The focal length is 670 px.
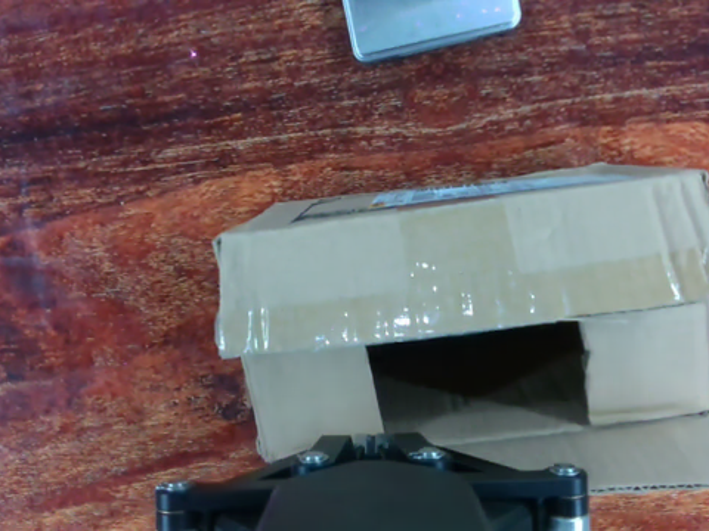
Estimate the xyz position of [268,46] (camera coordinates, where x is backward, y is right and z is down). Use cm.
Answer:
(-43.8, -5.6, -14.2)

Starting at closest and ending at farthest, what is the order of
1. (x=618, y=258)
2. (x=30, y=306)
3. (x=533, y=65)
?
(x=618, y=258) < (x=533, y=65) < (x=30, y=306)

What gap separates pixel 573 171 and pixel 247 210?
0.698 feet

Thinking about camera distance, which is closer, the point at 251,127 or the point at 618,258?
the point at 618,258

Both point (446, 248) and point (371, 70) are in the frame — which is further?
point (371, 70)

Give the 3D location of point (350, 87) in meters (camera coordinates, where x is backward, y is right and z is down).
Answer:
(-0.436, -0.002, -0.116)

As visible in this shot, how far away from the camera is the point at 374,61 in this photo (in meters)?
0.424

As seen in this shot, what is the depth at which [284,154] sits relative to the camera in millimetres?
442

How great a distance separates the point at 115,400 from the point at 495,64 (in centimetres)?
33.8

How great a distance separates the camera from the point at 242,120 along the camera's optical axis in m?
0.443

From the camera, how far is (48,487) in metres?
0.468

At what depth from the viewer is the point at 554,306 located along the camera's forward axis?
0.260m

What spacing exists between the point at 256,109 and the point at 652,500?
368mm

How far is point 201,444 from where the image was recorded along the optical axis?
1.502ft

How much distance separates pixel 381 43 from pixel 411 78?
0.030 meters

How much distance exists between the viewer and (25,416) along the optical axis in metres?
0.466

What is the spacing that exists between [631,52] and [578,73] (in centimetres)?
3.5

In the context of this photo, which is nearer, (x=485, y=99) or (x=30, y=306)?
(x=485, y=99)

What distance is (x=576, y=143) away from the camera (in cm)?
42.7

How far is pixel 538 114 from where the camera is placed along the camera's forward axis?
428mm

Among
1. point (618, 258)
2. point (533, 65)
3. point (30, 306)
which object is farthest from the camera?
point (30, 306)

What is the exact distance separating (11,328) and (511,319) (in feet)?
1.178

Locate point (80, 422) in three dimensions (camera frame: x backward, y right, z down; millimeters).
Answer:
(-464, -187, 108)
